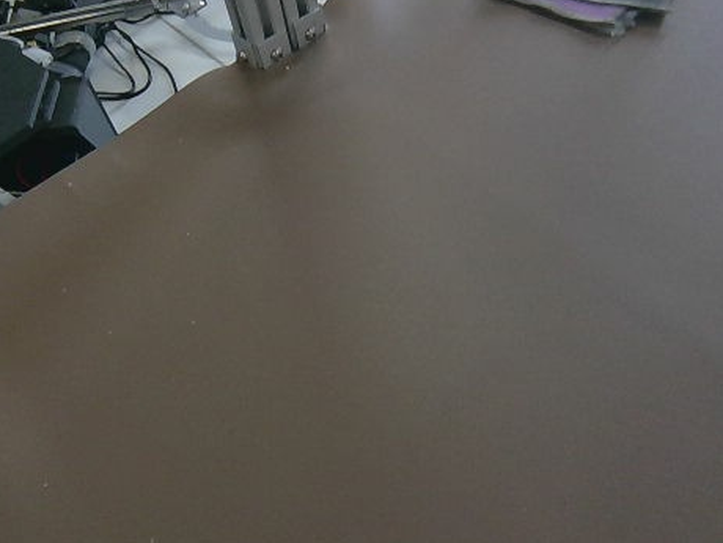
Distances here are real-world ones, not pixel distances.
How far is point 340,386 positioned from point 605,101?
0.261 meters

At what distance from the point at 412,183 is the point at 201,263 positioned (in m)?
0.141

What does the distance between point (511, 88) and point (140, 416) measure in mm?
321

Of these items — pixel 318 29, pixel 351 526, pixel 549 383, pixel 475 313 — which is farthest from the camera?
pixel 318 29

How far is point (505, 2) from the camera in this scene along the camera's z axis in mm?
559

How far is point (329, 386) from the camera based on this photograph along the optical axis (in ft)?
1.271

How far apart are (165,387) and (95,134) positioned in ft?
0.816

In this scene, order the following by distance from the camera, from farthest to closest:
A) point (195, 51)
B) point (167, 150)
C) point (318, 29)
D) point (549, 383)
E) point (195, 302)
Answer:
point (195, 51)
point (318, 29)
point (167, 150)
point (195, 302)
point (549, 383)

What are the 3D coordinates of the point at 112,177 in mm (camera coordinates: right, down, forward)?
(-174, -66, 501)

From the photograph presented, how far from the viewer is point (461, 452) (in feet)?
1.176

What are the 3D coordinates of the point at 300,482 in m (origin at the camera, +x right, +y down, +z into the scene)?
(-0.030, 0.103, 0.359)

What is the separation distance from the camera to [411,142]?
19.09 inches

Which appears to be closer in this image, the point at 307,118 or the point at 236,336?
the point at 236,336

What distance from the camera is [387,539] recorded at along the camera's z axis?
33.8cm

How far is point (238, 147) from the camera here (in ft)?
1.647

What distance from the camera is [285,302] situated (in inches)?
16.60

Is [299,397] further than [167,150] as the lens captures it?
No

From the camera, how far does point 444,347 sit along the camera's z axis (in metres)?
0.394

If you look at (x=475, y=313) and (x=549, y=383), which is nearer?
(x=549, y=383)

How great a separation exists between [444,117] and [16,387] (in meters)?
0.317

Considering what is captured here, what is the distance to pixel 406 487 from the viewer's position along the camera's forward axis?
0.352 m

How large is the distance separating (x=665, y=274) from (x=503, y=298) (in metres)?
0.086

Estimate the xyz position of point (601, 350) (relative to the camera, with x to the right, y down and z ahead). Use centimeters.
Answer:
(12.2, 4.0, 38.2)
